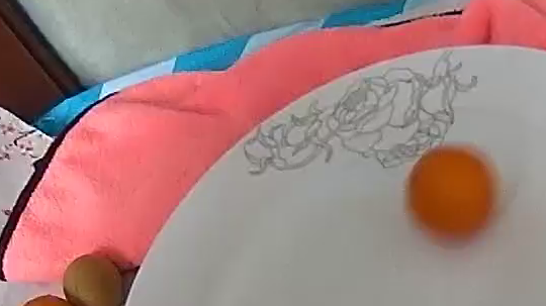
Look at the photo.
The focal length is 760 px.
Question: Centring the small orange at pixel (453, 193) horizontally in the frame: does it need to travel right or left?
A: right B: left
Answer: B

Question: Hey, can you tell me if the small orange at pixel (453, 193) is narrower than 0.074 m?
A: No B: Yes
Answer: B

